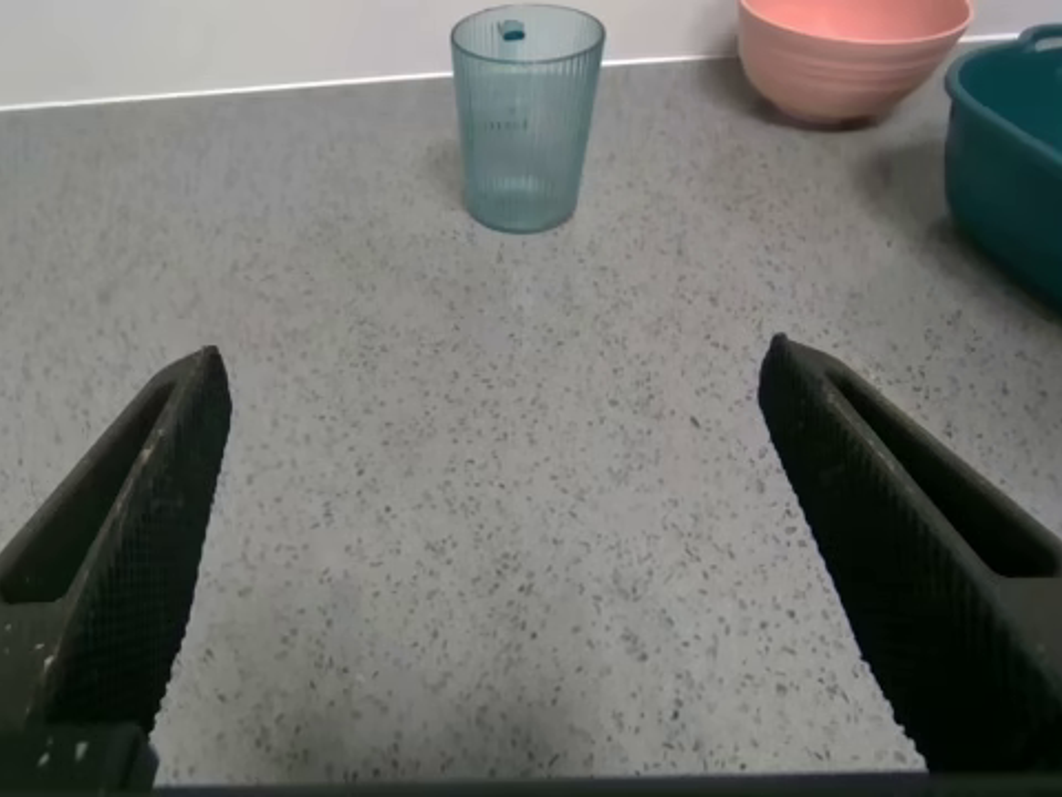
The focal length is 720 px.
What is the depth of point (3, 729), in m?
0.062
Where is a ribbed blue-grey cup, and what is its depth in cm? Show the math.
Pixel: (518, 145)
Endpoints: (459, 118), (589, 118)
Size in pixels = 589 − 459 = 130 px
Actual size ≈ 7.2 cm
Distance from the camera = focal length × actual size / size in pixels = 720 × 7.2 / 130 = 39.9 cm
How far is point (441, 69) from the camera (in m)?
0.613
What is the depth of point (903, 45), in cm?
43.9
